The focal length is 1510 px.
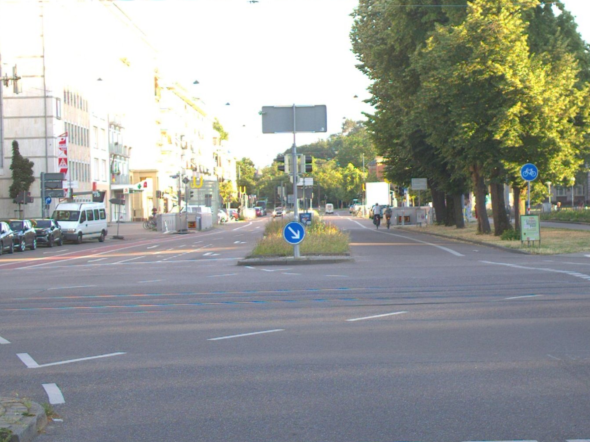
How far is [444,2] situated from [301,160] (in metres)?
27.6

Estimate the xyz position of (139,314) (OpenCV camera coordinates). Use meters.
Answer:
(-2.28, 1.36, 22.02)

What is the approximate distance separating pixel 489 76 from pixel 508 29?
8.44ft

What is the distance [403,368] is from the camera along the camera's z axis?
14668 millimetres

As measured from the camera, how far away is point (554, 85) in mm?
56772

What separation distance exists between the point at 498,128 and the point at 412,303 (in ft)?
128

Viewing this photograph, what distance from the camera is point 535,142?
58.6 metres

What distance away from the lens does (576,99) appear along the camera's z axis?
56777 millimetres

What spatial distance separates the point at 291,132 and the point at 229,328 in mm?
27540

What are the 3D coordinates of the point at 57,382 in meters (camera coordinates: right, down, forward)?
(-2.19, 1.48, 13.94)

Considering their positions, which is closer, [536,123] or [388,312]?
[388,312]

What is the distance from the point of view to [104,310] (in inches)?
910

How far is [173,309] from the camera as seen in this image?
22.8 meters

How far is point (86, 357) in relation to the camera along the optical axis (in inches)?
630

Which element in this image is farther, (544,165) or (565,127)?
(565,127)

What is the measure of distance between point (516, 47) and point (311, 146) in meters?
14.6

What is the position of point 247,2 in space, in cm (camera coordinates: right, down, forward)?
(-90, -415, 2883)

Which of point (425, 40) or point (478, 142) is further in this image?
point (425, 40)

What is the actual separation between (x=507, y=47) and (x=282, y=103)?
49.6ft

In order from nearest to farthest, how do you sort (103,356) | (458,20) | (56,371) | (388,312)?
(56,371)
(103,356)
(388,312)
(458,20)

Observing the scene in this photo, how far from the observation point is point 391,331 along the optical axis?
18335 mm

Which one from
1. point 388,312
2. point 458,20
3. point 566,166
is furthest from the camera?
point 458,20

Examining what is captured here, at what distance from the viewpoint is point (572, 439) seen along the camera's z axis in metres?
10.3
